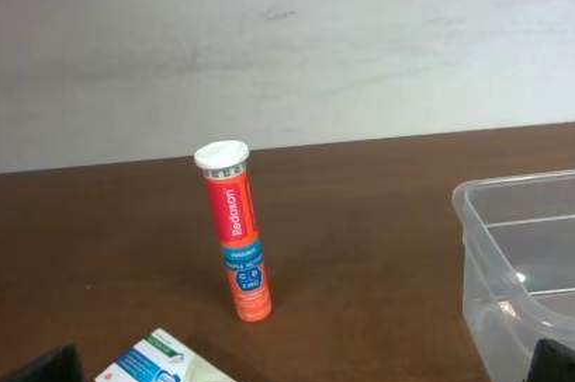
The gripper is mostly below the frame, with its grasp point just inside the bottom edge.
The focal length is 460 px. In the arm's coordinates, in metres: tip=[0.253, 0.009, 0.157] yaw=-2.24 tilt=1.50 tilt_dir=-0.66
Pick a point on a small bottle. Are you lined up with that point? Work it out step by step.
Small bottle: pixel (220, 157)
Spot straight below the gripper: below the image
Error right in the image: about -0.058 m
Error up in the image: about 0.190 m
Image right, in the arm's axes = (cos(yaw), sin(yaw)) = (cos(-2.24), sin(-2.24)) = (-0.620, -0.784)
Image up, in the arm's axes = (-sin(yaw), cos(yaw)) = (0.784, -0.620)
Move = error right * image right + error up * image up = -0.058 * (-0.620, -0.784) + 0.190 * (0.784, -0.620) = (0.185, -0.072) m
Goal = tip + move = (0.253, 0.009) + (0.185, -0.072) = (0.438, -0.063) m
Distance to move = sqrt(0.185^2 + (-0.072)^2) = 0.199 m
Lined up (within 0.02 m)? 0.199 >= 0.02, so no
